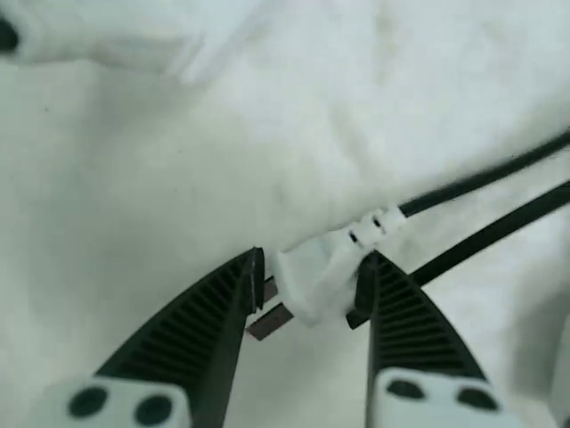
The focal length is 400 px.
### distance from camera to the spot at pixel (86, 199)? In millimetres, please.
137 mm.

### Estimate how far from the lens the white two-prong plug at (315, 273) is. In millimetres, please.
127 mm.

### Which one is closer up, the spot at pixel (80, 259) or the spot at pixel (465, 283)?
The spot at pixel (465, 283).

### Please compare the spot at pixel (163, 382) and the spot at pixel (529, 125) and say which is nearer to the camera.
The spot at pixel (163, 382).

